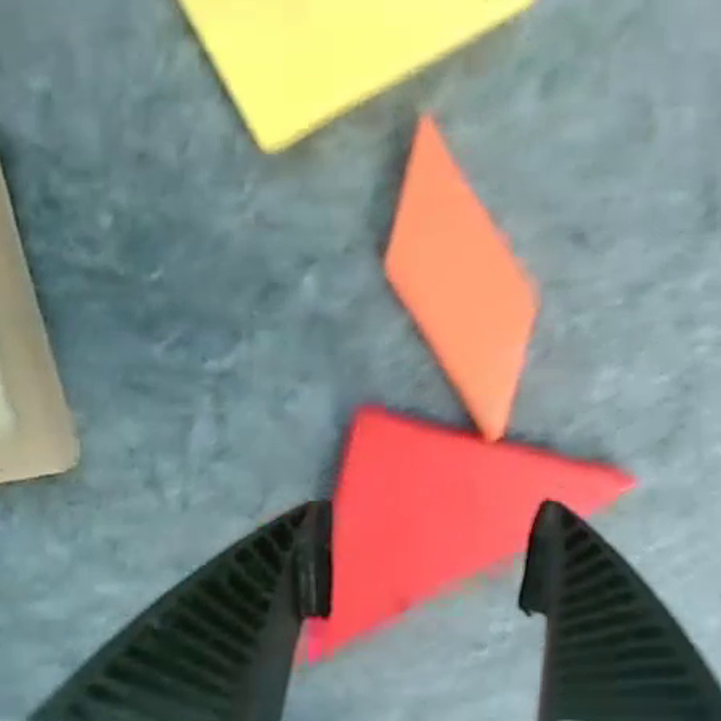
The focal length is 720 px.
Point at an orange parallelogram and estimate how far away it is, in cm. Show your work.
Location: (464, 297)
Endpoints: (407, 310), (511, 246)
Size in pixels = sqrt((511 - 407)**2 + (310 - 246)**2) = 122 px
Real size ~ 2.7 cm
Depth = focal length * real size / size in pixels = 720 * 2.7 / 122 = 15.9 cm
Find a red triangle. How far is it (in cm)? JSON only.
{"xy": [440, 514], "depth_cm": 17.3}
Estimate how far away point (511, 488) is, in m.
0.171
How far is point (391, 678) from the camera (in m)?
0.190
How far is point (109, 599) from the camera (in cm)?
18.9
